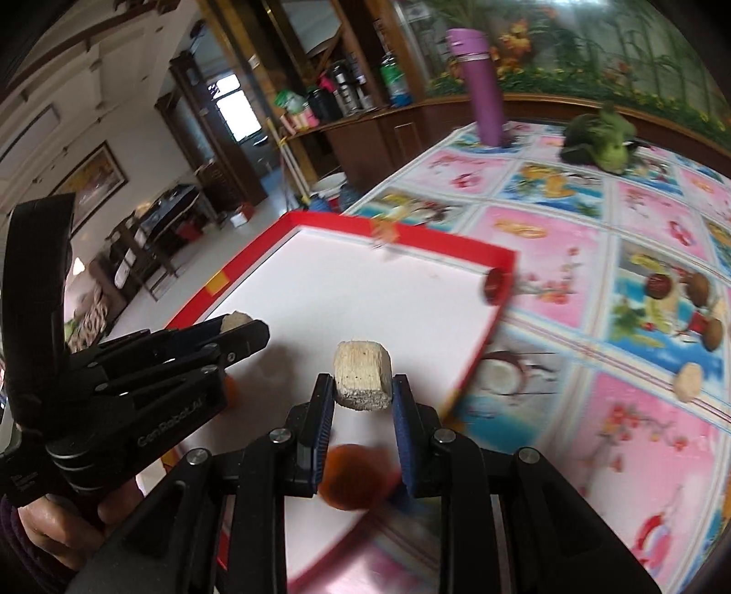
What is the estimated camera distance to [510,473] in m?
0.062

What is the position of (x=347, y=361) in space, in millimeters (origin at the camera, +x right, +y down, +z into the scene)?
(-6, 22, 121)

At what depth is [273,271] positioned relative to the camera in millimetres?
292

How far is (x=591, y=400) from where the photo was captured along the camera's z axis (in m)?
0.113

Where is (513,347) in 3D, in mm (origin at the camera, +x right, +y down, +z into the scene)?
(95, 23, 158)

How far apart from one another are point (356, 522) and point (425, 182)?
373 mm

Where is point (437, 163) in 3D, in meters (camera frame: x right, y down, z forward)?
(0.114, -0.222, 0.377)

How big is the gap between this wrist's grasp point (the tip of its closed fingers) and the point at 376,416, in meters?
0.036

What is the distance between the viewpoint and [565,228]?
0.207 m

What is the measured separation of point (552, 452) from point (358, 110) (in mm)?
1772

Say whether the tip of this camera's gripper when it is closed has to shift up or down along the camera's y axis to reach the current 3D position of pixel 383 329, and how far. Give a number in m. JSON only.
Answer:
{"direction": "up", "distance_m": 0.022}

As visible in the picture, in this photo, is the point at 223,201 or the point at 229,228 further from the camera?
the point at 223,201

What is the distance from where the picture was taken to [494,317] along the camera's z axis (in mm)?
146

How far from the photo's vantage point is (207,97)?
7.533 feet

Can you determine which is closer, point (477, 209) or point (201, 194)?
point (477, 209)

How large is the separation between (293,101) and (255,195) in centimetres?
205.6

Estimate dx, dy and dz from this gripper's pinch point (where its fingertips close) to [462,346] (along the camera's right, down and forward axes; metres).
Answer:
(0.062, -0.013, 0.039)

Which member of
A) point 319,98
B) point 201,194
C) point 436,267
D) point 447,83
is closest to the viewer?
point 436,267

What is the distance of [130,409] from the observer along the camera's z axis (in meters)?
0.070

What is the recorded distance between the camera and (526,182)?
0.279 m

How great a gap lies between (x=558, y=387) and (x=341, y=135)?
165.5cm

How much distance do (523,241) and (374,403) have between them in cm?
19.7

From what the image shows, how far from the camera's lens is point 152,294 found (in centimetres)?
257.1

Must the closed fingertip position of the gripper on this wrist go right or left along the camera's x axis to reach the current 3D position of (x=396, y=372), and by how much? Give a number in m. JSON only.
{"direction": "right", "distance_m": 0.020}

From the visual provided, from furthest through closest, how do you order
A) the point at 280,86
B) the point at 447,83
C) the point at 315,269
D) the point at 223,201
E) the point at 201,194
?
the point at 223,201
the point at 201,194
the point at 280,86
the point at 447,83
the point at 315,269

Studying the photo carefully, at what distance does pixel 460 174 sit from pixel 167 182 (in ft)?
16.027

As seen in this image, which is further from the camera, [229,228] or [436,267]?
[229,228]
